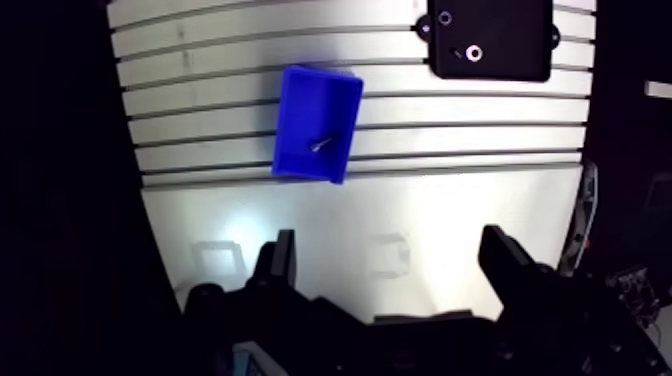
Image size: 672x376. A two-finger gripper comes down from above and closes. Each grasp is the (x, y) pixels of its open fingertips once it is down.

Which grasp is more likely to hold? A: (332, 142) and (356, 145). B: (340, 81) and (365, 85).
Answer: A

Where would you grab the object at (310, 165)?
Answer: [[337, 130], [358, 133]]

